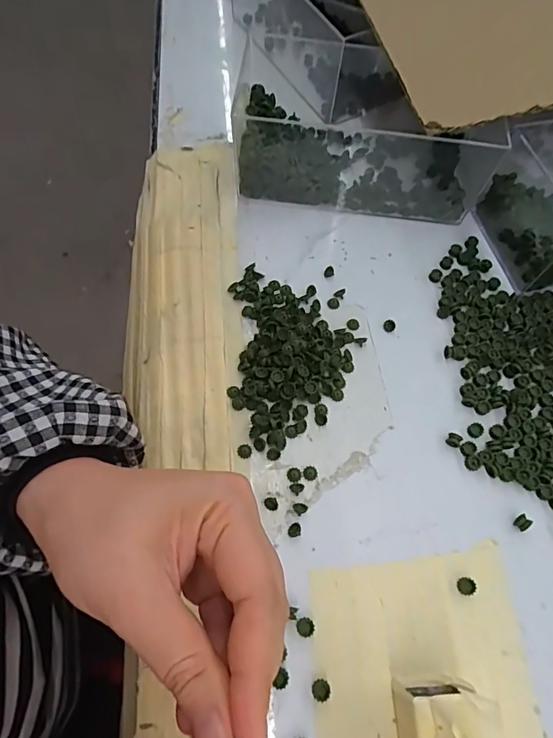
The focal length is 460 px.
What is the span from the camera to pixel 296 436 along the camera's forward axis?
0.906ft

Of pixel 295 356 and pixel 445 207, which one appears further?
pixel 445 207

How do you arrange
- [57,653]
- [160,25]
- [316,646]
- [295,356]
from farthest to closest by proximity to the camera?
[160,25] → [57,653] → [295,356] → [316,646]

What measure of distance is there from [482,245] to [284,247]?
146 mm

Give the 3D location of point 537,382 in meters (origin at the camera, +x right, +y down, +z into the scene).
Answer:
(0.167, 0.009, 0.294)

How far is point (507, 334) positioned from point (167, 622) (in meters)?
0.267

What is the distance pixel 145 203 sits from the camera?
35.5 centimetres

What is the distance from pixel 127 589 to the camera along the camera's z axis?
15.8cm

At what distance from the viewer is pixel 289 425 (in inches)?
10.93

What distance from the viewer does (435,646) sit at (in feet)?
0.768

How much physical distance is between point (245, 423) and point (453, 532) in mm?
133

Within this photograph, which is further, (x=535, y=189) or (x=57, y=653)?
(x=535, y=189)

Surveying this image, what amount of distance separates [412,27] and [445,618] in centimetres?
50.4

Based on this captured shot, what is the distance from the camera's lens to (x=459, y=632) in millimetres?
237

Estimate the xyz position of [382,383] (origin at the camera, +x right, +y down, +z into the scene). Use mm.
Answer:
(68, 9, 296)

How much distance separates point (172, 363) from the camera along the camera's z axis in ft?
0.936

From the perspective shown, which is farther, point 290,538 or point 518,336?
point 518,336

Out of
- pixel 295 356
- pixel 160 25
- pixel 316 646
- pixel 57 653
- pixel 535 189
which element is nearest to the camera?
pixel 316 646

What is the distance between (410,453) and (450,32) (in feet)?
1.417

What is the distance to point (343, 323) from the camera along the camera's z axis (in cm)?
30.9

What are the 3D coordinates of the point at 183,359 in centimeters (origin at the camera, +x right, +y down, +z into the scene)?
(-5.8, -0.6, 28.6)

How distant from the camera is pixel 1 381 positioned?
23.0 cm

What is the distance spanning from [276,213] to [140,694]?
30.7 cm
